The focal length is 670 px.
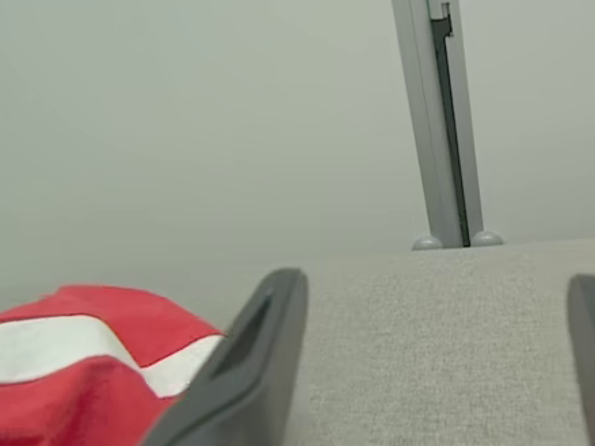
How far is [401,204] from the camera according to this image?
0.77 m

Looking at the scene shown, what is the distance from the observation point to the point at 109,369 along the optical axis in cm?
25.0

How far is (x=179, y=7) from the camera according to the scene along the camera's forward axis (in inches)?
30.02

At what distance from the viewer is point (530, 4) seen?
0.64 m

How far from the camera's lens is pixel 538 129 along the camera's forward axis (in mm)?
686

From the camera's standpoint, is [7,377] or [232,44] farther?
[232,44]

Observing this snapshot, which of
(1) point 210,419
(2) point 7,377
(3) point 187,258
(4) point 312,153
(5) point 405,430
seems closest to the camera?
(1) point 210,419

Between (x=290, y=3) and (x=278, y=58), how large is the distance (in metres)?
0.06

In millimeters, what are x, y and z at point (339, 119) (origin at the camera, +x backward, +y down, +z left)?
(-755, -116, -47)

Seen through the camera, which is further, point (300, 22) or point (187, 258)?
point (187, 258)

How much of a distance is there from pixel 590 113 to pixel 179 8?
0.45 meters

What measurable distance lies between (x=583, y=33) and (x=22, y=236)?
2.509 feet

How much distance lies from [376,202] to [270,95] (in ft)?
0.55

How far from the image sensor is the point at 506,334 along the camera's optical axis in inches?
13.40

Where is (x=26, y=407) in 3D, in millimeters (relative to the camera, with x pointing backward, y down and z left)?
(-229, 59, 85)

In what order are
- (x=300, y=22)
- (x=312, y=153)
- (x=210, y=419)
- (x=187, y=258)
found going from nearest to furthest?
(x=210, y=419)
(x=300, y=22)
(x=312, y=153)
(x=187, y=258)

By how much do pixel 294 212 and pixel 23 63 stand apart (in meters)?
0.36

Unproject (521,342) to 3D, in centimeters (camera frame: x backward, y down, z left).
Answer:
(-33.0, 6.2, -11.5)

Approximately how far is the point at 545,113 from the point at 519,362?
43.6 cm

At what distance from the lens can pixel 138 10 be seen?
2.561 feet

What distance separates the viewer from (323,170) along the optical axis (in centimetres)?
78.9

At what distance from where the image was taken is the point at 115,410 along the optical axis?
24.2cm

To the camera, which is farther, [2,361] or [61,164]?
[61,164]
